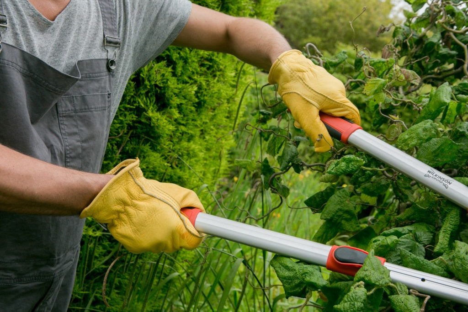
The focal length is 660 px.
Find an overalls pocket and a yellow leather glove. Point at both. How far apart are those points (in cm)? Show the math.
Overalls pocket: at (84, 129), depth ≈ 118.2 cm
Yellow leather glove: at (145, 212), depth ≈ 104.0 cm
Offset in the image plane ≈ 18.6 cm
Depth offset = 118.2 - 104.0 = 14.2 cm
Straight-line distance = √(offset in the image plane² + depth offset²) = √(18.6² + 14.2²) = 23.4 cm
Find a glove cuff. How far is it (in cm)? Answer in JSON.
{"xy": [118, 175], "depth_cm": 101.0}
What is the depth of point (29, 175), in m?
0.961
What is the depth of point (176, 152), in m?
1.644
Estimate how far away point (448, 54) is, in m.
1.306
